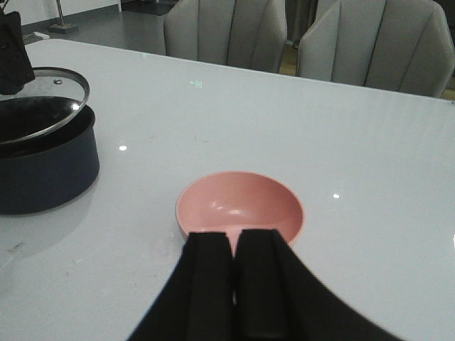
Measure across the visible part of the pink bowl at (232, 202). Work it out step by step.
Real size: about 13.4 cm
Edge pixels: (175, 211), (303, 211)
Size in the image = 303 - 175 = 128 px
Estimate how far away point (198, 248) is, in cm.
9.9
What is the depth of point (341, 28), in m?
1.20
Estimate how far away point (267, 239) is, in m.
0.11
